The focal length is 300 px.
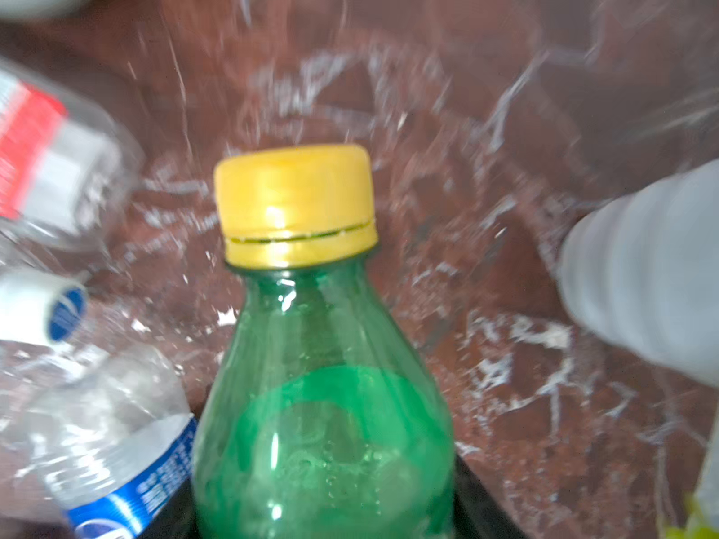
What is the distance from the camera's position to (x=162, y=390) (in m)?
0.143

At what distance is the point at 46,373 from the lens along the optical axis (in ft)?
0.496

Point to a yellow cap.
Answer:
(295,205)

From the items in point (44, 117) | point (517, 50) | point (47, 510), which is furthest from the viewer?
point (517, 50)

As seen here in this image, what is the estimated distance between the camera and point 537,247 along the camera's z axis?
239 millimetres

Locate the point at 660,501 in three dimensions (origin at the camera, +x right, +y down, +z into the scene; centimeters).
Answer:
(24.3, 17.7, 27.4)

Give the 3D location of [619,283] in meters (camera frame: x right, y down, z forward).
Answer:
(0.147, 0.007, 0.191)

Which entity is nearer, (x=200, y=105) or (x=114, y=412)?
(x=114, y=412)

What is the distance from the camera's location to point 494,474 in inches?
9.06

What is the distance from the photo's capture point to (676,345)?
6.79 inches

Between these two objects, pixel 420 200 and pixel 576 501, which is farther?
pixel 576 501

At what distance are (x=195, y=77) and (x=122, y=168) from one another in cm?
6.8

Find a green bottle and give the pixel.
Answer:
(318, 396)

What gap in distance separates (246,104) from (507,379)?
0.818 feet

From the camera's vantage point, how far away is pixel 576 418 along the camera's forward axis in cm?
25.0

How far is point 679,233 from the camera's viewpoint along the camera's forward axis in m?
0.166

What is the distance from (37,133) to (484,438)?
30.1 centimetres

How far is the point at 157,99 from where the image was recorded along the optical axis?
16.6 centimetres

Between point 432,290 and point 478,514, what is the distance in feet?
0.514
